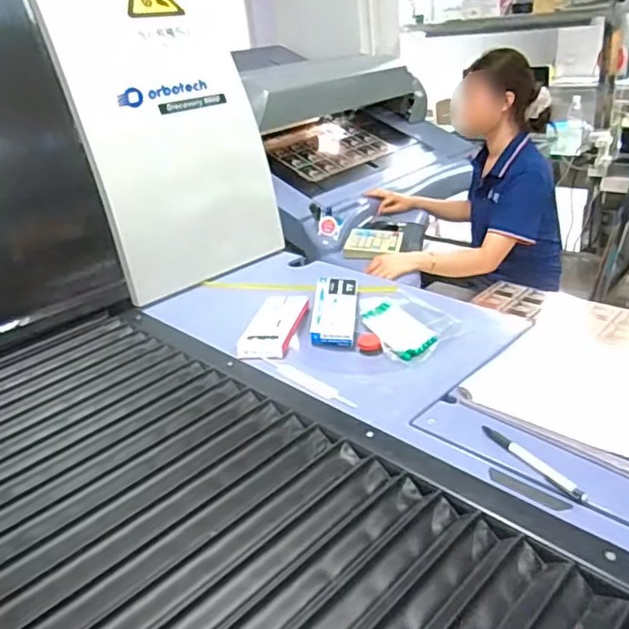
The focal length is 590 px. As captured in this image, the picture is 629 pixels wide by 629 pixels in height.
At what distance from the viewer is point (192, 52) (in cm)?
113.4

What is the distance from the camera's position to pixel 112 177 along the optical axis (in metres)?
1.067

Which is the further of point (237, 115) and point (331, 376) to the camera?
point (237, 115)

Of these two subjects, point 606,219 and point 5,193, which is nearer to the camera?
point 5,193

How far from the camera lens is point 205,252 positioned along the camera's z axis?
3.981ft

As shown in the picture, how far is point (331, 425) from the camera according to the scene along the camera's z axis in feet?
2.345

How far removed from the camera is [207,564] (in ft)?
1.854

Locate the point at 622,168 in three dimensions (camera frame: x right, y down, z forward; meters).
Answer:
(1.323, -0.626, 2.468)

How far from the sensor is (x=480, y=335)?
34.00 inches

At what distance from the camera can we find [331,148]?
2.289 m

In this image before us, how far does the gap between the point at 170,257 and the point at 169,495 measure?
0.629 m

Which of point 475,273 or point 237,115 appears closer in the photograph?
point 237,115

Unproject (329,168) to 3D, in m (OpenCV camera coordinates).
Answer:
(0.054, -0.516, 2.072)

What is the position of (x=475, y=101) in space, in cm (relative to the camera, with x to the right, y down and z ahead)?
(46.3, -61.4, 167.0)

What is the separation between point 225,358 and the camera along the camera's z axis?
0.896 m

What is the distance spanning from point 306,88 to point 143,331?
137.6cm

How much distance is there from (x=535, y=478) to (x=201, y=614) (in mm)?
347

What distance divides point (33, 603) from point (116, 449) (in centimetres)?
21.5

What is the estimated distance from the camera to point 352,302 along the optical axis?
3.280 feet

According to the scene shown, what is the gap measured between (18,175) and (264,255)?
0.649m

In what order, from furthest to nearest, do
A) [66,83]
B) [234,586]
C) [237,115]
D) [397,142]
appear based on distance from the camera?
[397,142], [237,115], [66,83], [234,586]

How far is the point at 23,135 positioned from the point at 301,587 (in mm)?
1220

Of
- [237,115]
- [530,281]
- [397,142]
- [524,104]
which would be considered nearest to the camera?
[237,115]
